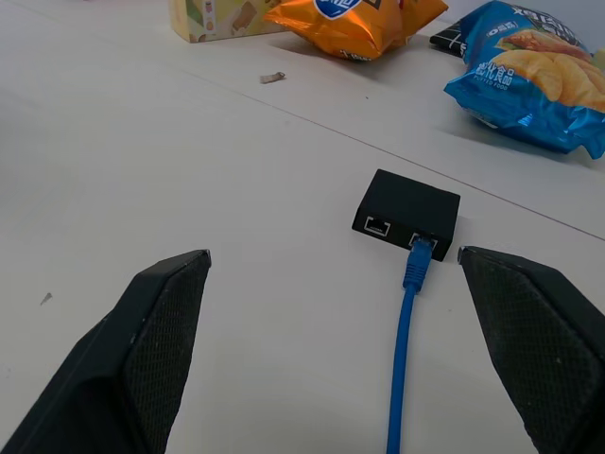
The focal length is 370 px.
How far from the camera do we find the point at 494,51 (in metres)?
0.308

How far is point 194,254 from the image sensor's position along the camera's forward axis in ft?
0.308

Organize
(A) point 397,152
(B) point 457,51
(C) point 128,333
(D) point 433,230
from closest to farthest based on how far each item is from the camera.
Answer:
1. (C) point 128,333
2. (D) point 433,230
3. (A) point 397,152
4. (B) point 457,51

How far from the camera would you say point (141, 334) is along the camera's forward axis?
0.062m

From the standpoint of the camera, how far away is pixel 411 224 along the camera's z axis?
21.2 centimetres

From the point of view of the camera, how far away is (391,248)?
0.728ft

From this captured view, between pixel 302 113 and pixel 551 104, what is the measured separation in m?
0.203

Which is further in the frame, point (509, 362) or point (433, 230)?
point (433, 230)

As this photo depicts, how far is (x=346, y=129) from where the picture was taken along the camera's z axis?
0.318m

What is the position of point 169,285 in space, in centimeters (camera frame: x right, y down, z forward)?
(-2.6, 1.2, 7.5)

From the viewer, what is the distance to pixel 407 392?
5.88 inches

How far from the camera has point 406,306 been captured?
0.594ft

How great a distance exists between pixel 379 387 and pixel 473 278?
7.6cm

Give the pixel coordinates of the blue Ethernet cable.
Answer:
(401, 359)

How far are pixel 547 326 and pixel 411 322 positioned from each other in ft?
0.382

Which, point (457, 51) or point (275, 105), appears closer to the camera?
point (275, 105)

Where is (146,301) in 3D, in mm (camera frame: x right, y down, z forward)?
(-28, 14, 69)

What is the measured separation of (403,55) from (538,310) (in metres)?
0.461

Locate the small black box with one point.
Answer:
(406, 215)
